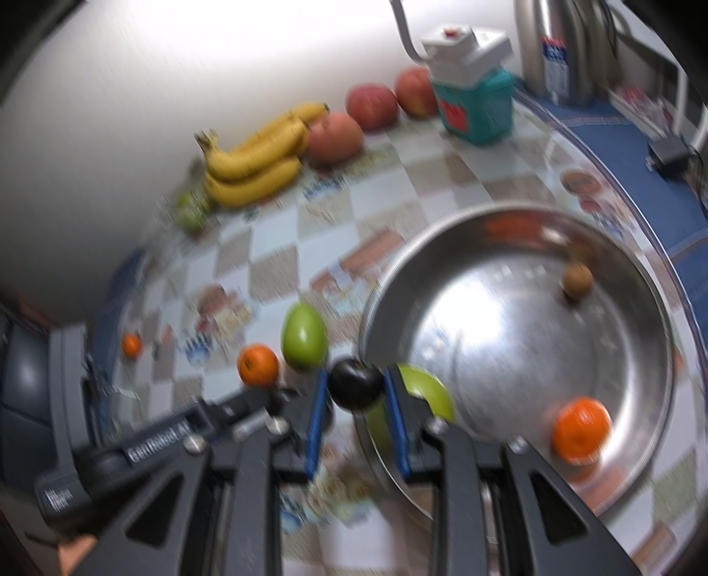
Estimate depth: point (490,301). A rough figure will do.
The camera is 18 cm from point (490,301).
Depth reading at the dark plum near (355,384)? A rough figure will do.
About 11 cm from the camera.
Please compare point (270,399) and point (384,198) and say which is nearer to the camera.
Going with point (270,399).
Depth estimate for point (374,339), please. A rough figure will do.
Depth: 18 cm.
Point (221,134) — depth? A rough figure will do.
Estimated at 38 cm.
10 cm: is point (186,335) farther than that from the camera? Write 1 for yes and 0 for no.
1
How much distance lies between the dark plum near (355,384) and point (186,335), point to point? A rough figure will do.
About 29 cm, straight-line.
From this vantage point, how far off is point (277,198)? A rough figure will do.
The depth is 34 cm.
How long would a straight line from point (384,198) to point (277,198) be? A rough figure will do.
About 16 cm, straight-line.
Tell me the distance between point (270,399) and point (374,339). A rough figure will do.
They're about 9 cm apart.
